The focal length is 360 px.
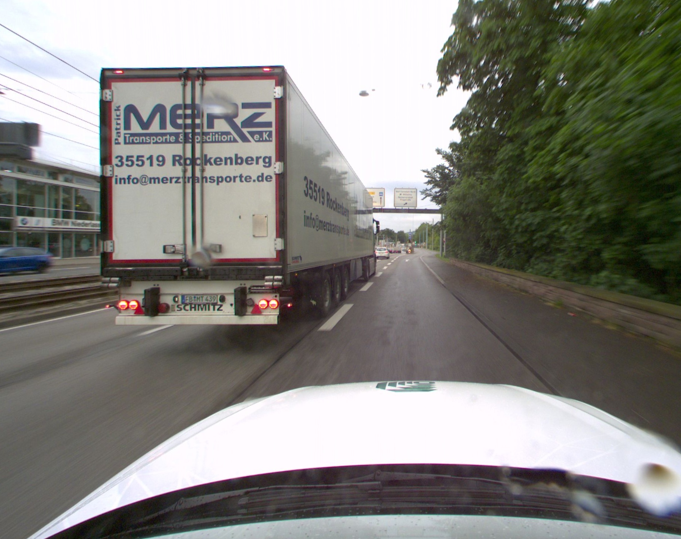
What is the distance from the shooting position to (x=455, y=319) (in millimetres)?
7267

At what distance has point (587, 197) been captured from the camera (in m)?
7.31

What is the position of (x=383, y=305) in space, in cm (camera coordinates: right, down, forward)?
(113, 90, 932)

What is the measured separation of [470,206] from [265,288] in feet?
48.1

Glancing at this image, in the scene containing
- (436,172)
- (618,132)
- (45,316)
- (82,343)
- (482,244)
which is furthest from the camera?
(436,172)

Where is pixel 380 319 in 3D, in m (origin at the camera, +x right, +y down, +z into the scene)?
(0.87, 1.03, 7.68)

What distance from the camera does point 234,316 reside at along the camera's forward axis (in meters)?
4.76

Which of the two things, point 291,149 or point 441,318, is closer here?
point 291,149

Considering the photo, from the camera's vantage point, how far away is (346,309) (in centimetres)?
902

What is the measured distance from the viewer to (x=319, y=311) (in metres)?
7.54

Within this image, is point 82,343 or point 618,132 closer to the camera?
point 618,132

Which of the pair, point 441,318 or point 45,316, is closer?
point 441,318

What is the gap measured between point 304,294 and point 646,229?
6.47 meters

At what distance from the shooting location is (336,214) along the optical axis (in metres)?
8.76

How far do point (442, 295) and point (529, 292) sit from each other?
8.38ft

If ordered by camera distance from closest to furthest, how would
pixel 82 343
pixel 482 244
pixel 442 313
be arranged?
pixel 82 343, pixel 442 313, pixel 482 244

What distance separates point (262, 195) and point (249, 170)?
1.11 ft

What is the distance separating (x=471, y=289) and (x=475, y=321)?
15.3ft

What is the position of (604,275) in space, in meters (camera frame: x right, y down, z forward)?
(5.55, 0.16, 6.83)

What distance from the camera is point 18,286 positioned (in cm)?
1394

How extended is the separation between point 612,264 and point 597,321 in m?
2.50

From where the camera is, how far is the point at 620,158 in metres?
5.28

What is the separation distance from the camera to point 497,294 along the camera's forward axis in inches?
393
